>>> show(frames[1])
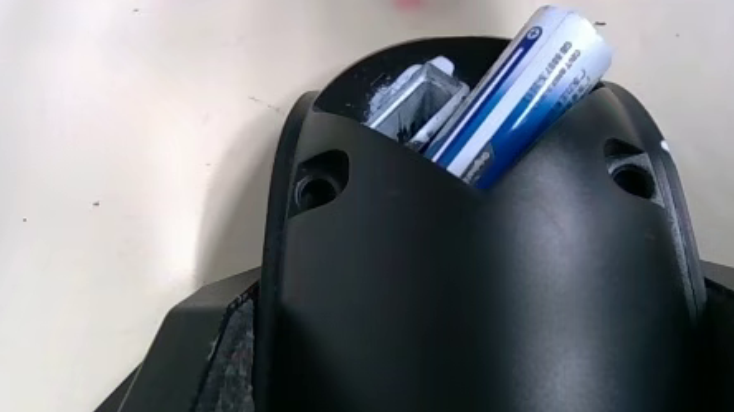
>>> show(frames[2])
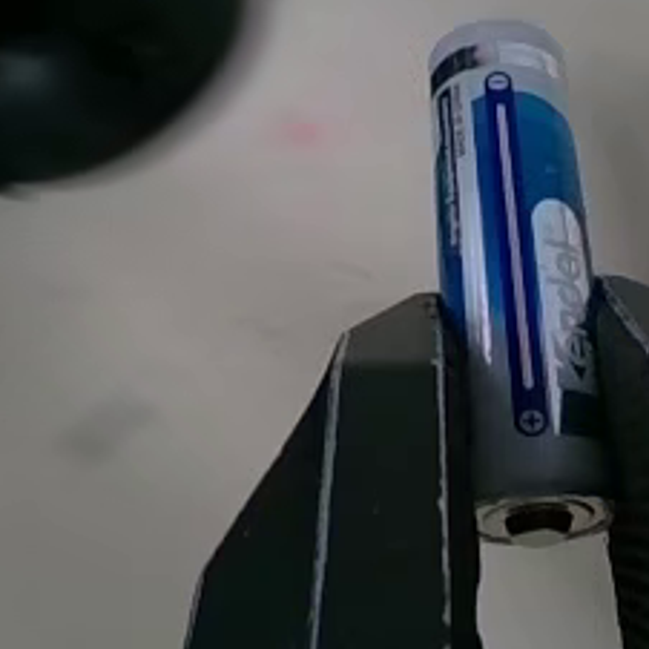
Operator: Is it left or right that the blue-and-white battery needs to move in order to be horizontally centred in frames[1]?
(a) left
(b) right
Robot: (a)
